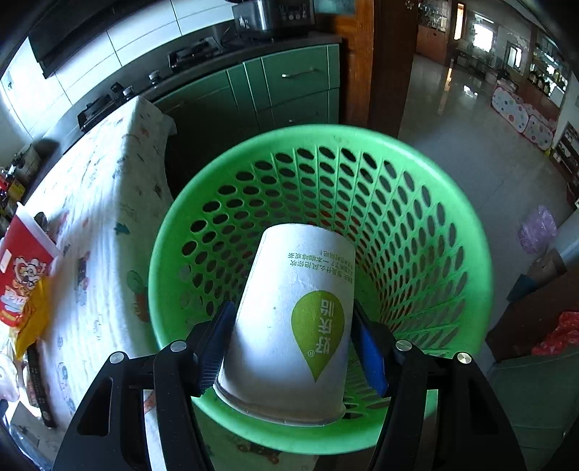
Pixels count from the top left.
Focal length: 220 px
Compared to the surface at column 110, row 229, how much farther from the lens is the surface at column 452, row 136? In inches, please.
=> by 46.3 inches
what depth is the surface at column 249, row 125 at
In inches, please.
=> 29.5 inches from the camera.
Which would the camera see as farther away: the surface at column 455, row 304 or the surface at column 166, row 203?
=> The farther one is the surface at column 166, row 203.
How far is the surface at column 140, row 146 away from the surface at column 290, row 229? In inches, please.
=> approx 13.7 inches
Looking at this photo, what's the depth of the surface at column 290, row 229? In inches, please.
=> It's about 4.6 inches away.
